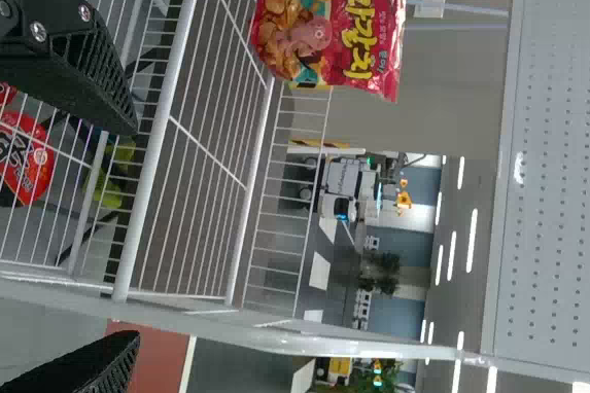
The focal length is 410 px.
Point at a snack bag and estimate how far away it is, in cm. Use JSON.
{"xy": [339, 39], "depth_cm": 53.1}
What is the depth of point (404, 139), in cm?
223.2
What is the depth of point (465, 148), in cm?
220.4
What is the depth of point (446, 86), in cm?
164.2
